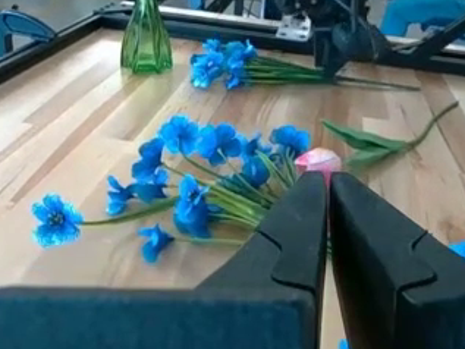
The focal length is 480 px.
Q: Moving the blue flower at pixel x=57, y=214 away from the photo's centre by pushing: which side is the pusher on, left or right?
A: right
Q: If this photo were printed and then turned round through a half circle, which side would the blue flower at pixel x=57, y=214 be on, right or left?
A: right
